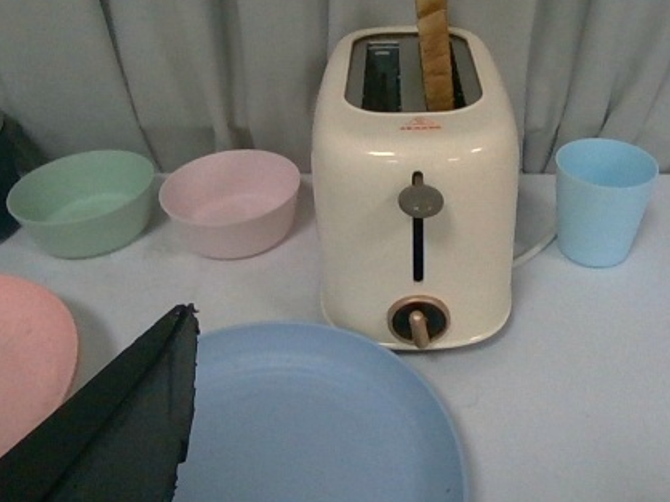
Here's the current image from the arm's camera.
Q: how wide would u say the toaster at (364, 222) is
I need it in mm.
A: About 123 millimetres
